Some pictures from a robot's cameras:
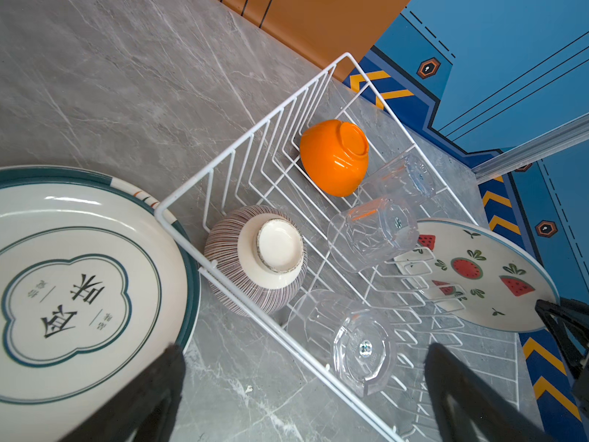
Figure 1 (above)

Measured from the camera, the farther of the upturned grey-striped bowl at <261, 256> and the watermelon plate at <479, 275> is the watermelon plate.
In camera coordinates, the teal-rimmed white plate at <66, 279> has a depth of 198 mm.
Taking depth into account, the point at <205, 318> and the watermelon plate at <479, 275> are 347 mm apart.
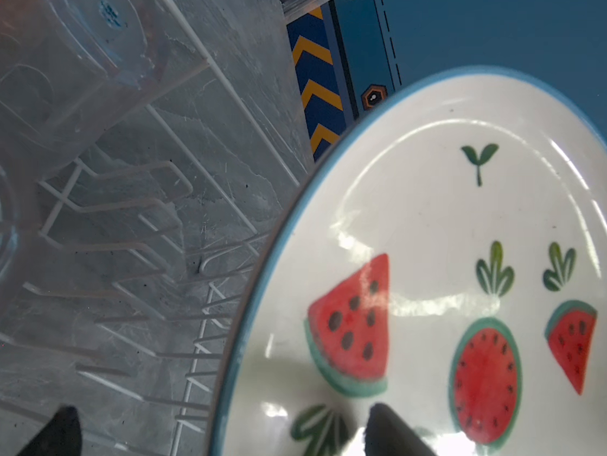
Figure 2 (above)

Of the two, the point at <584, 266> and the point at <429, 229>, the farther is the point at <584, 266>.
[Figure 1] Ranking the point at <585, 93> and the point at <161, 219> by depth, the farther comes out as the point at <585, 93>.
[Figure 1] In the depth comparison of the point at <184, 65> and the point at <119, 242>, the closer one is the point at <119, 242>.
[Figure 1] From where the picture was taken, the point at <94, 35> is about 288 mm away.
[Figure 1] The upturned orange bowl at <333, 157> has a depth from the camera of 329 mm.
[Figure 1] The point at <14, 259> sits 187 mm from the camera.
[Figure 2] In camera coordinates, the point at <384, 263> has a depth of 109 mm.
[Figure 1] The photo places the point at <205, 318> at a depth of 259 mm.
